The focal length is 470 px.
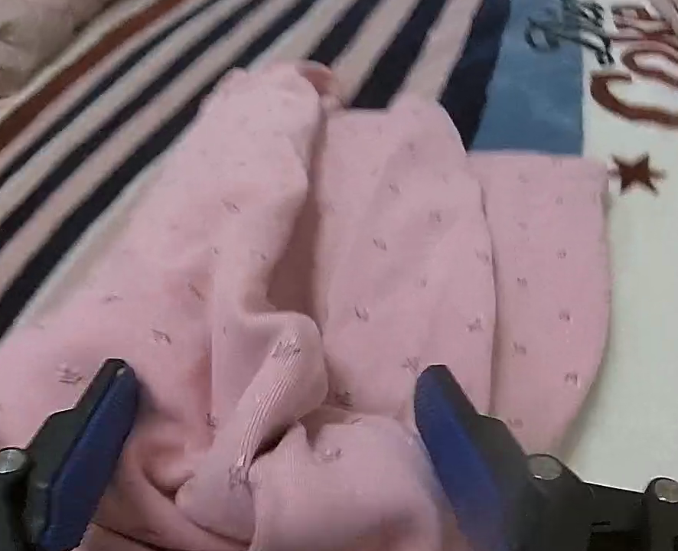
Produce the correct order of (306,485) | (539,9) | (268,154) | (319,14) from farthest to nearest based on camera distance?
1. (319,14)
2. (539,9)
3. (268,154)
4. (306,485)

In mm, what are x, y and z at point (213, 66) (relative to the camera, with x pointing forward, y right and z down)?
(370, -105, -181)

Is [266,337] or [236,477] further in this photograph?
[266,337]

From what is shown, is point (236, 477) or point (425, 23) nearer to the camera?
point (236, 477)

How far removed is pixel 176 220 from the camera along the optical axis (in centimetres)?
16.2

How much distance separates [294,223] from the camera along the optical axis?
158mm

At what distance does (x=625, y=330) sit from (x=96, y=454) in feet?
0.63

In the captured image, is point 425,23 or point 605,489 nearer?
point 605,489

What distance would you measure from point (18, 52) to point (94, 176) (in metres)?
0.31

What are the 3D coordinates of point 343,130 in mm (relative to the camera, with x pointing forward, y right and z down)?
(211, 3, -66)

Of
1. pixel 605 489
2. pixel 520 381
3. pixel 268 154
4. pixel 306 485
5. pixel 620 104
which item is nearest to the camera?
pixel 605 489

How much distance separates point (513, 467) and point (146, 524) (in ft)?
0.27

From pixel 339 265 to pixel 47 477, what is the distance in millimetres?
116

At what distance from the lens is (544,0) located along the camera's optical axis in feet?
1.21

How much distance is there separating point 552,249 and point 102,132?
0.33 m

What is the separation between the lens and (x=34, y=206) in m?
0.28

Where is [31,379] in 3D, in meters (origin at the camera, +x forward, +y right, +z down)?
(0.119, -0.091, 0.033)

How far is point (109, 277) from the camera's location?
0.15m

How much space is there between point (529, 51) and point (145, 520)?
0.37 meters

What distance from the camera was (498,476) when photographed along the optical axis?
0.07 m

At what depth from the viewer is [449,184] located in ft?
0.61

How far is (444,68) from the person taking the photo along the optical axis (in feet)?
1.03

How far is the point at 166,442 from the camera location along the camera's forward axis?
0.361 ft
